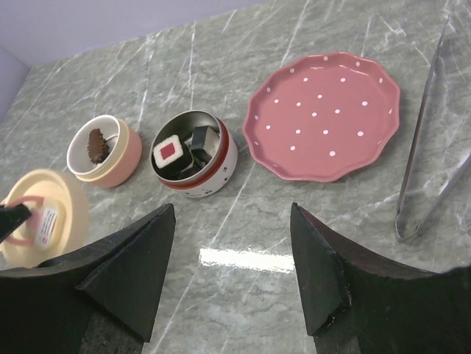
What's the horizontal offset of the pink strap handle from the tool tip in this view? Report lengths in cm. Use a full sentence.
The sideways correction needed to align the end effector with the pink strap handle is 21.9 cm to the left.
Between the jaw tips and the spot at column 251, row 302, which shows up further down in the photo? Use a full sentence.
The spot at column 251, row 302 is further down in the photo.
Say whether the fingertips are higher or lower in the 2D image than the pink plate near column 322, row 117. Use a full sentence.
The fingertips are lower in the 2D image.
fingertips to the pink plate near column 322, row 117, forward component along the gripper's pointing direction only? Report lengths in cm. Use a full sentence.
Depth-wise, along the approach, the pink plate lies in front of the fingers by 21.9 cm.
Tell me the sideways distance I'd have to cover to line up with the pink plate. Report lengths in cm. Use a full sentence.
Seen from the wrist camera, the pink plate is offset from the fingertips by 11.0 cm to the right.
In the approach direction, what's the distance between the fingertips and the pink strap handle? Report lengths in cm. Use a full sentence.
The axial distance from the jaws to the pink strap handle is 7.6 cm.
